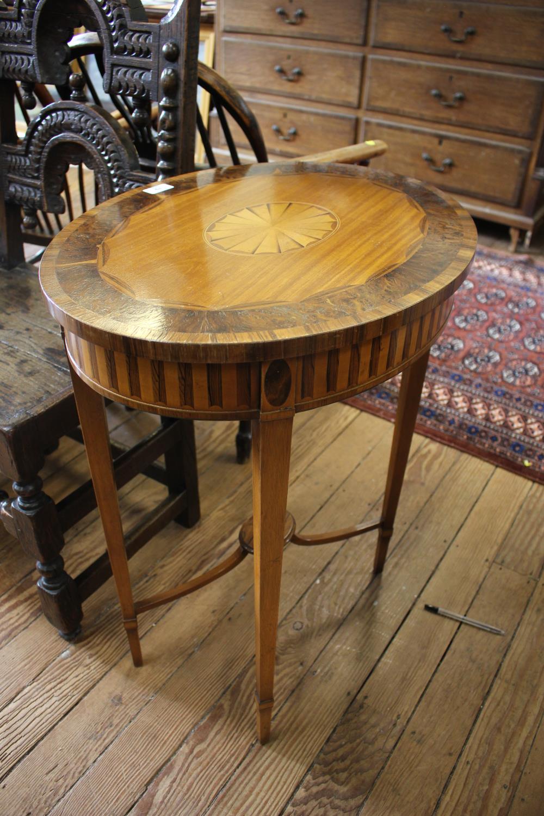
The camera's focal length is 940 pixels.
1. Based on this photo, what's the distance between the tapered table leg at x=267, y=549 and the point at x=40, y=72 in m? Number only.
1.09
2. Next: the tapered table leg at x=267, y=549 or the point at x=30, y=499, which is closer to the camera?
tapered table leg at x=267, y=549
3. closer to camera: the point at x=96, y=322 or the point at x=40, y=72?
point at x=96, y=322
4. I'd like the distance from the camera to the point at x=378, y=310. [m] Number only.
1.24
5. Estimate the true distance between the point at x=378, y=310 and the point at x=96, y=322. [m] Number only.
0.37
